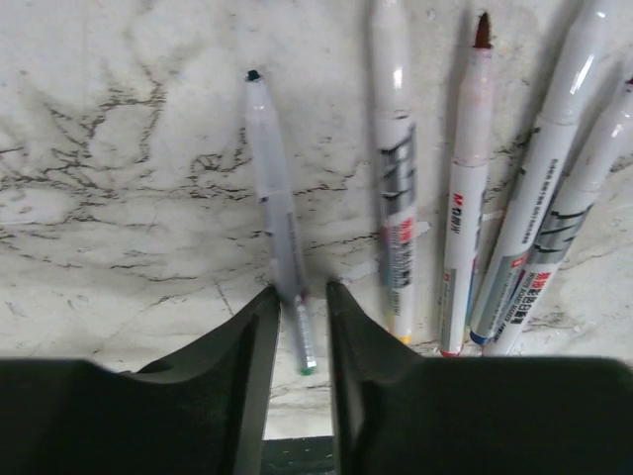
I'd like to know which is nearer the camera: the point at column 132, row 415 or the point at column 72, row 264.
The point at column 132, row 415.

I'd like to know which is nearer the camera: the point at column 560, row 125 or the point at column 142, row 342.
The point at column 560, row 125.

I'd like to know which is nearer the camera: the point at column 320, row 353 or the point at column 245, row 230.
The point at column 245, row 230.

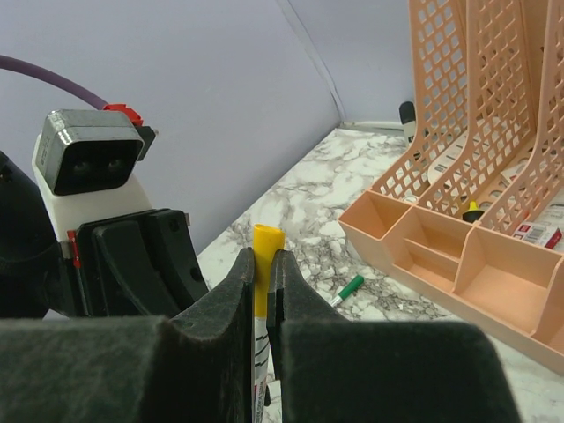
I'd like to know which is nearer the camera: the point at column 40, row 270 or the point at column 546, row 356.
The point at column 40, row 270.

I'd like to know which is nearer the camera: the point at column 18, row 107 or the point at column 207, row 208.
The point at column 18, row 107.

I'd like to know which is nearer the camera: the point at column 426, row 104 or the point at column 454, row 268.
The point at column 454, row 268.

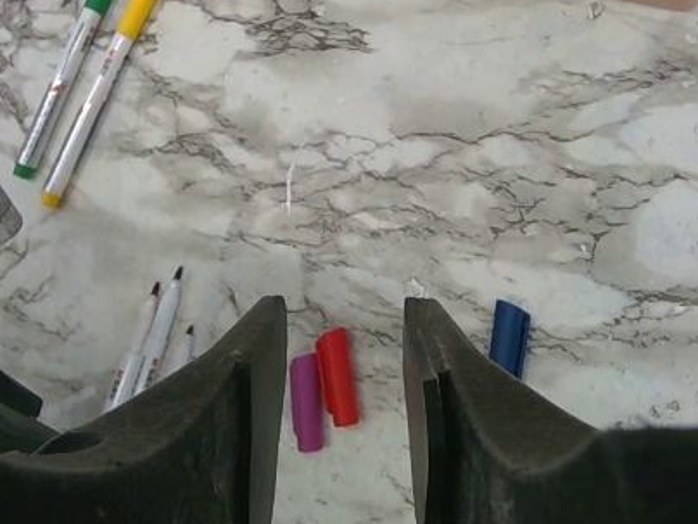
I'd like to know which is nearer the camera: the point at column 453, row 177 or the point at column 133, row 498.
The point at column 133, row 498.

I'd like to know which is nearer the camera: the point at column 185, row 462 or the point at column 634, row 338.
The point at column 185, row 462.

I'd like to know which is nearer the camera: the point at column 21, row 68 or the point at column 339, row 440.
The point at column 339, row 440.

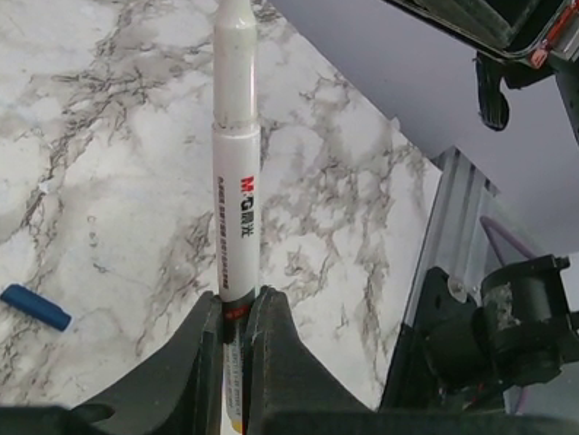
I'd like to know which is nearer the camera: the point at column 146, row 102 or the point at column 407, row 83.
The point at column 146, row 102.

